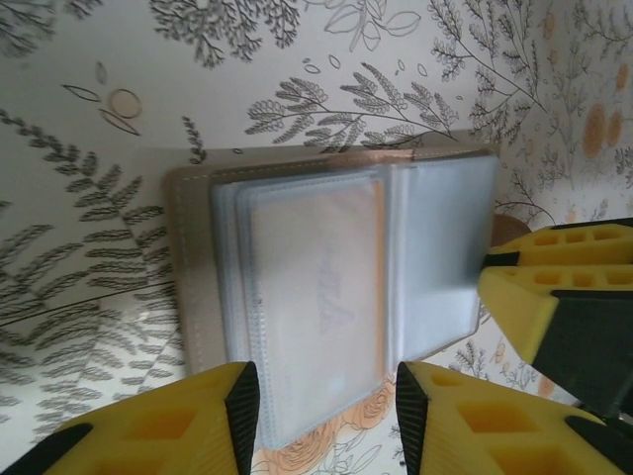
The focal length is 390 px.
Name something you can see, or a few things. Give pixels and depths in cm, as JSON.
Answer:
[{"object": "sleeve", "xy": [316, 287], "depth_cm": 13.4}]

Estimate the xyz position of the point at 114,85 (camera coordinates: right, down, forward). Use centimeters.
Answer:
(-5.3, -3.9, 9.8)

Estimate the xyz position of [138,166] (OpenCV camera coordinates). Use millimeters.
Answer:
(-49, -20, 105)

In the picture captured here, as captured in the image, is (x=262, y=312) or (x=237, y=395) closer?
(x=237, y=395)

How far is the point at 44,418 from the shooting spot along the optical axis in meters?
0.10

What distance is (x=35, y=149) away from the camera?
0.09 metres

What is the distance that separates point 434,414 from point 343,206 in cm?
8.1

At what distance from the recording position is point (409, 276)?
0.17 m

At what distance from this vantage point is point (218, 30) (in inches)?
4.34

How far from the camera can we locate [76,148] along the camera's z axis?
0.10 meters

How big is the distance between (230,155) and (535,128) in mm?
196

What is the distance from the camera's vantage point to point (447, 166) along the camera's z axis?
0.17 m

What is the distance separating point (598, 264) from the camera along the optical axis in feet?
0.54

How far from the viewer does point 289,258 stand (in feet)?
0.41

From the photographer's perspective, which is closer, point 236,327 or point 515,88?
point 236,327

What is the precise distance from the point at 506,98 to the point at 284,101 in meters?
0.14

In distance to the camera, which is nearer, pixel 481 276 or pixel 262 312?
pixel 262 312

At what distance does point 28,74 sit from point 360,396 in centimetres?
15.1
